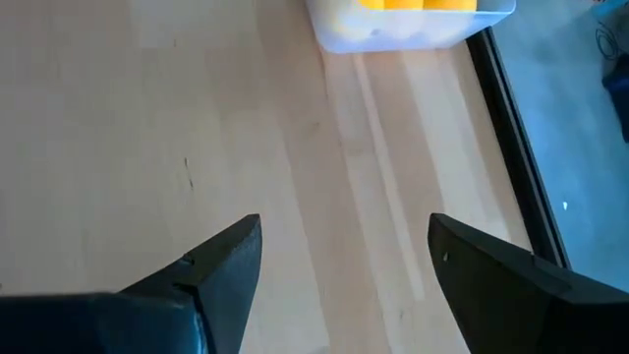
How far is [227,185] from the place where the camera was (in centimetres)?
22.8

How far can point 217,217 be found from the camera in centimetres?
22.1

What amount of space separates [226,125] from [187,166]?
1.65 inches

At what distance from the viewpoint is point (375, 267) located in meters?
0.258

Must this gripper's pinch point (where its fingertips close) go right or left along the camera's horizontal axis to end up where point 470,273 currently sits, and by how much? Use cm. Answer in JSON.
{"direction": "right", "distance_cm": 2.9}

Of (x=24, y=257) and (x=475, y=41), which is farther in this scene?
(x=475, y=41)

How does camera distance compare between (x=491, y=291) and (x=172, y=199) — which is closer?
(x=491, y=291)

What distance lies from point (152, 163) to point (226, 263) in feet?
0.543

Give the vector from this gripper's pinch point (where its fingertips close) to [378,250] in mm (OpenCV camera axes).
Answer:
(43, 42, 153)

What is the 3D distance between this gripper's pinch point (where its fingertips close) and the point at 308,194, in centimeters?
14.1

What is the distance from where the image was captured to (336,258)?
247mm

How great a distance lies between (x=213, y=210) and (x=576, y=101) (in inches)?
99.65

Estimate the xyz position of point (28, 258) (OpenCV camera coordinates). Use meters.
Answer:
(-0.160, 0.046, 0.178)

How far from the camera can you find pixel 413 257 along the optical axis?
27.3 centimetres

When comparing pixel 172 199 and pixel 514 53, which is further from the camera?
pixel 514 53

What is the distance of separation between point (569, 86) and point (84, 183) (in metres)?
2.598

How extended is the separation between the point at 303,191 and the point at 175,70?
12.9 cm

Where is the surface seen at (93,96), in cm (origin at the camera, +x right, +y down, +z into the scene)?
(-14.4, -5.2, 20.8)

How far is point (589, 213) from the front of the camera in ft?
5.921

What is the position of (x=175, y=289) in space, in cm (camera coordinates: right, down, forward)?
(-2.6, 2.2, 6.0)

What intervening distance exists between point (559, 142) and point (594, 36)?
1.058 meters

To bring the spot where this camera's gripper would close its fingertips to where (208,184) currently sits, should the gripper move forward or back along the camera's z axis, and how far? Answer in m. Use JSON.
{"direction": "forward", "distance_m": 0.114}

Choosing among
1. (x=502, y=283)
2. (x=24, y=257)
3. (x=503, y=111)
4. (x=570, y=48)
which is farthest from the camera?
(x=570, y=48)

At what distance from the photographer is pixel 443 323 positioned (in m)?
0.270

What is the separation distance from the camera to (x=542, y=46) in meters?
1.996

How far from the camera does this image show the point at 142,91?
0.720ft

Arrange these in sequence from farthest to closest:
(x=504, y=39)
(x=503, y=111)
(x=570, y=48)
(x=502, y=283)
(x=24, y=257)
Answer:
(x=570, y=48) > (x=504, y=39) > (x=503, y=111) > (x=24, y=257) > (x=502, y=283)
